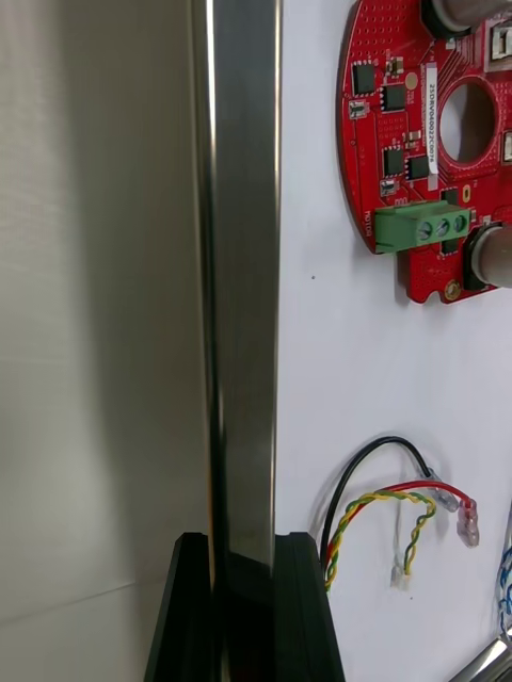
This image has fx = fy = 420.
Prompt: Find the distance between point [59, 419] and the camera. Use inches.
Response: Somewhere near 4.0 in.

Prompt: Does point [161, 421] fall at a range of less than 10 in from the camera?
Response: Yes.

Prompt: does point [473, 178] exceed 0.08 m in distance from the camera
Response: Yes.

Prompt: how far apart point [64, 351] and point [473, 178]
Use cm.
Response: They're about 14.3 cm apart.

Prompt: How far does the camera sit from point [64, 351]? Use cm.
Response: 9.7 cm.

